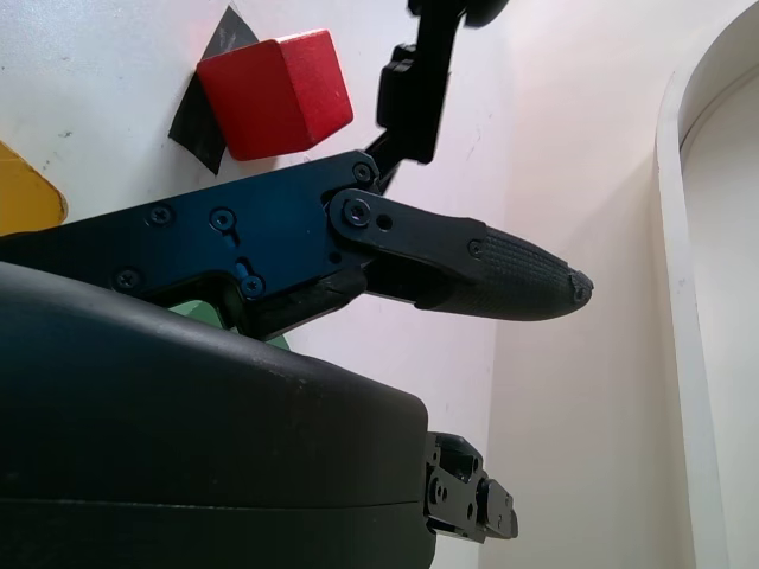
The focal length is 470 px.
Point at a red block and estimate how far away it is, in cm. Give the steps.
Pixel: (278, 94)
Endpoints: (216, 116), (342, 77)
Span in pixels = √((342 − 216)² + (116 − 77)²) = 132 px
Actual span ≈ 6.0 cm
Distance from the camera = focal length × actual span ÷ span in pixels = 470 × 6.0 ÷ 132 = 21.4 cm
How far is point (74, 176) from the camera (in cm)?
16.6
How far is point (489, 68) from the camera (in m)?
0.68
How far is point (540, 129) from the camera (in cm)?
92.0
